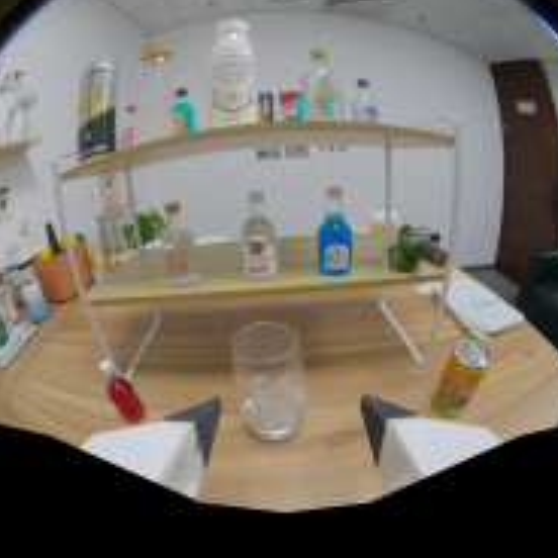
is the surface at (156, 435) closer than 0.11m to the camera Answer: yes
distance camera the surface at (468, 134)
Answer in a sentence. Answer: The camera sees the surface at (468, 134) at a depth of 1.762m.
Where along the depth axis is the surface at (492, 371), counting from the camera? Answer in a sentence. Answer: The scene depth at the surface at (492, 371) is 0.301m.
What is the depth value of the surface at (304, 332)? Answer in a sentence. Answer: The surface at (304, 332) has a depth from the camera of 0.471m.
